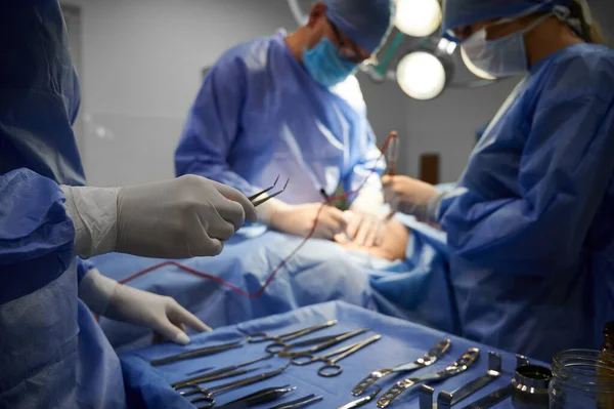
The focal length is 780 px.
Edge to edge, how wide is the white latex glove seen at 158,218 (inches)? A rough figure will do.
about 3 inches
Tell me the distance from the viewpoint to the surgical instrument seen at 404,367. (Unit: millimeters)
about 1039 millimeters
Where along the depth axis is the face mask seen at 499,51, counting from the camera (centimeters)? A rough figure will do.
about 131 centimeters
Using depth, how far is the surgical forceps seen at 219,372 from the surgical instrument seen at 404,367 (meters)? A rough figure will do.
about 0.25 meters
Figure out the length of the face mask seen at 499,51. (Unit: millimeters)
about 156 millimeters
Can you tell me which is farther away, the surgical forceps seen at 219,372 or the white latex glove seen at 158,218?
the surgical forceps
